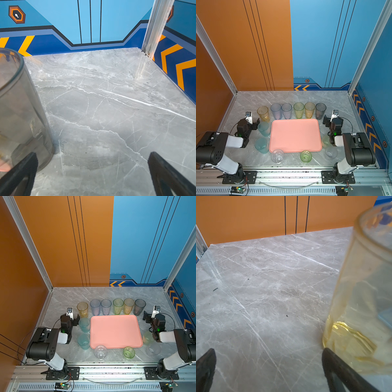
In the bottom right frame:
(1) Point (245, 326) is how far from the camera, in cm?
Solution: 17.0 centimetres
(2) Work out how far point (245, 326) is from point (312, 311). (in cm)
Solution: 11.4 centimetres
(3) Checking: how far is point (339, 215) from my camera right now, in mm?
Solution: 407 millimetres
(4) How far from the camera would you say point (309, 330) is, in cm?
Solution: 17.4 centimetres
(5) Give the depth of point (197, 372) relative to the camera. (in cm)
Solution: 6.0 centimetres
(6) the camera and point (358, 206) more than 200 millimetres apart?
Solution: yep
